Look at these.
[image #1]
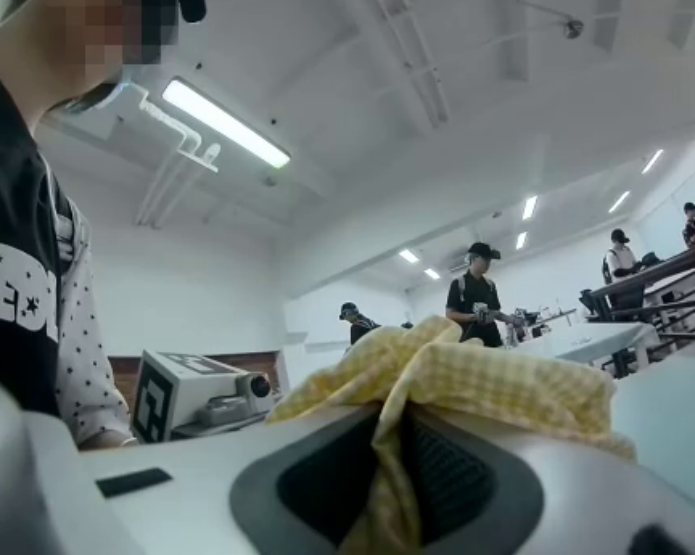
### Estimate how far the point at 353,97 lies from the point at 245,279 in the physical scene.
8.4 feet

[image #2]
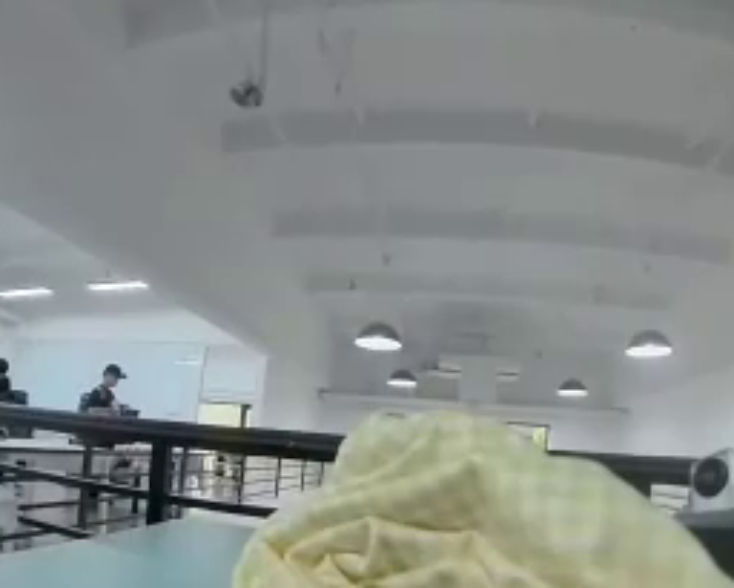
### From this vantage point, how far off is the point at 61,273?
17.7 feet

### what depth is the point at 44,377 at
17.1 feet

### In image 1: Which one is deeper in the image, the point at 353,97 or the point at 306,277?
the point at 306,277

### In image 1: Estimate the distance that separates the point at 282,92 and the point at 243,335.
8.9 feet

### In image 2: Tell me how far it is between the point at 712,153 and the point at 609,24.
5.9 feet

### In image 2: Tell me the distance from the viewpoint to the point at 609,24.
8.4 feet

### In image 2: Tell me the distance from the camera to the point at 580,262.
17.0 feet

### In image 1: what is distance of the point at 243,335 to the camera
9.8 feet

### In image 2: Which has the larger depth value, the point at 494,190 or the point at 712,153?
the point at 494,190

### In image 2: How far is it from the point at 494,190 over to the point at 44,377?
20.4 feet

